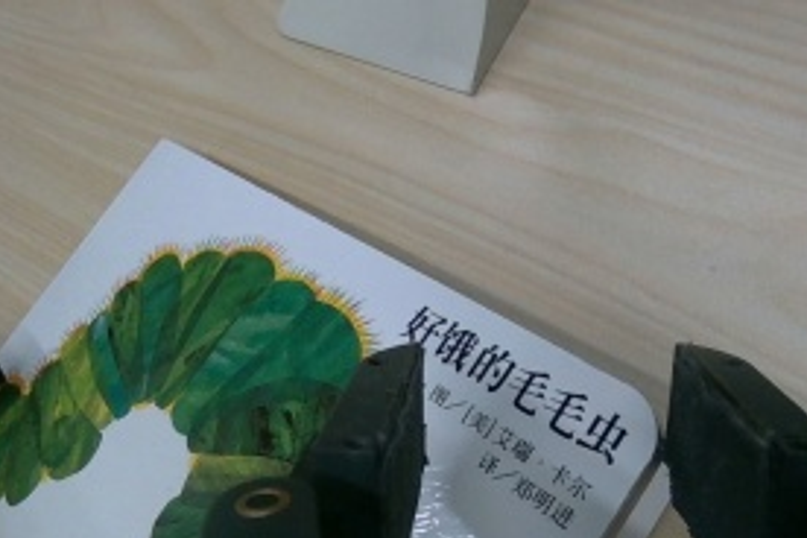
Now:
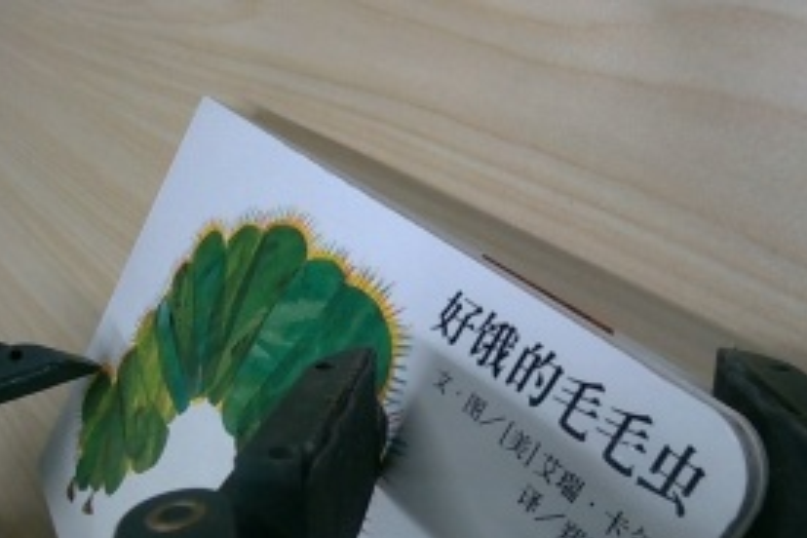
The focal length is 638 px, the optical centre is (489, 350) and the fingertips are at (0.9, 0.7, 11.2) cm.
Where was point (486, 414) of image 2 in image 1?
[449, 401]
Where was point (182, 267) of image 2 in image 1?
[127, 285]
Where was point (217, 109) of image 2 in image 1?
[177, 148]
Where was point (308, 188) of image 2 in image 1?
[277, 222]
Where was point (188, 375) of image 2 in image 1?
[130, 383]
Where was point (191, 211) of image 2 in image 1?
[141, 236]
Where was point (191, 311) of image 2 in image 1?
[136, 324]
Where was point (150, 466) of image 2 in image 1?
[74, 471]
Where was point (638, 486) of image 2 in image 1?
[577, 445]
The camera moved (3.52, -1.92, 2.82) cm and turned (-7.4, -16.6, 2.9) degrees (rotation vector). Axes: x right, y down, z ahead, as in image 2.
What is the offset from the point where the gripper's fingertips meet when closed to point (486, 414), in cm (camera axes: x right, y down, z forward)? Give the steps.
Match in image 1: (449, 401)
Lens distortion: small
Corrected for the turn = (449, 401) rotated by (7.4, 16.6, -2.9) degrees = (637, 315)
Parallax in x = 637 - 486 = 151 px
Pixels from centre = 637 - 489 = 148 px
Depth = (focal length * move right - pixels from centre * move ahead) / parallax = (638 * 3.52 - 148 * 2.82) / 151 = (2245.76 - 417.36) / 151 = 1828.4 / 151 = 12.1 cm
Right of the camera = (x - centre x) * depth / focal length = (486 - 489) * 12.1 / 638 = -0.1 cm
Down from the camera = (y - centre y) * depth / focal length = (414 - 350) * 12.1 / 638 = 1.2 cm
Offset = (right, down, depth) - fingertips = (-0.1, 1.2, 12.1) - (0.9, 0.7, 11.2) = (-1.0, 0.5, 0.9) cm
Between the fingers? maybe
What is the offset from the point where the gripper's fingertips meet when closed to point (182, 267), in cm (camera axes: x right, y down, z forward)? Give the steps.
Match in image 1: (127, 285)
Lens distortion: small
Corrected for the turn = (127, 285) rotated by (7.4, 16.6, -2.9) degrees = (333, 224)
Parallax in x = 333 - 182 = 151 px
Pixels from centre = 333 - 489 = -156 px
Depth = (focal length * move right - pixels from centre * move ahead) / parallax = (638 * 3.52 - (-156) * 2.82) / 151 = (2245.76 - (-439.92)) / 151 = 2685.68 / 151 = 17.8 cm
Right of the camera = (x - centre x) * depth / focal length = (182 - 489) * 17.8 / 638 = -8.6 cm
Down from the camera = (y - centre y) * depth / focal length = (267 - 350) * 17.8 / 638 = -2.3 cm
Offset = (right, down, depth) - fingertips = (-8.6, -2.3, 17.8) - (0.9, 0.7, 11.2) = (-9.5, -3.0, 6.6) cm
Between the fingers? no
